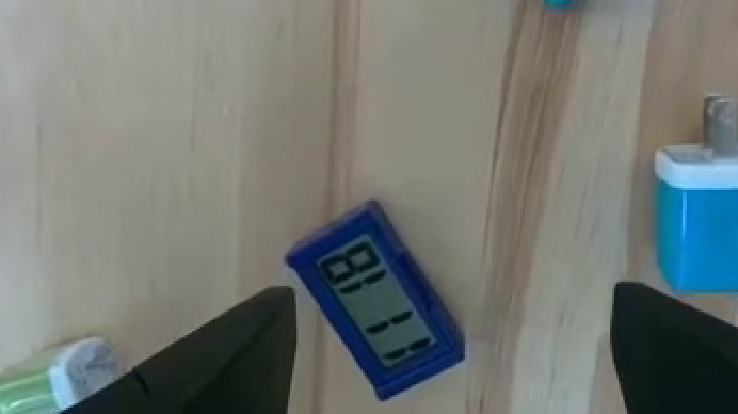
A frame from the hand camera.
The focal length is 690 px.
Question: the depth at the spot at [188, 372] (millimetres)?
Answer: Its depth is about 76mm.

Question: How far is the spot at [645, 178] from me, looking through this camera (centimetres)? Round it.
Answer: That's 22cm.

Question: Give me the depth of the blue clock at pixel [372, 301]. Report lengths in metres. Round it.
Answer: Roughly 0.23m from the viewpoint.

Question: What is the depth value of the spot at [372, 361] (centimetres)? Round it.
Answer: Close to 24cm.

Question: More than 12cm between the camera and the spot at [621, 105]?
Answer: yes

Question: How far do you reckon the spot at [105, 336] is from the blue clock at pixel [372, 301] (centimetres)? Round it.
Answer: Looks like 11cm.

